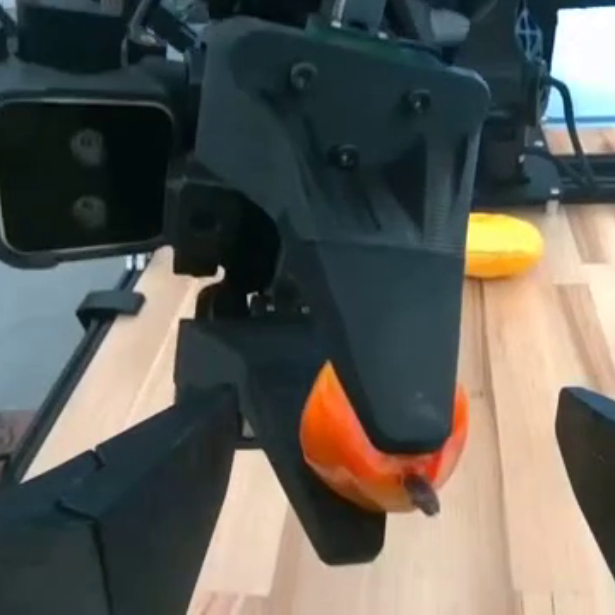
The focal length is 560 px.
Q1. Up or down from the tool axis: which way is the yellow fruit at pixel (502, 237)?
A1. Move the gripper down.

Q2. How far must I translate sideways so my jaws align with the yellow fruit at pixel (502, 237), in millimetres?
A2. Should be 117 millimetres right.

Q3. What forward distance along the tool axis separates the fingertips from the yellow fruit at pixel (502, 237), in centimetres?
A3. Roughly 38.1 centimetres.

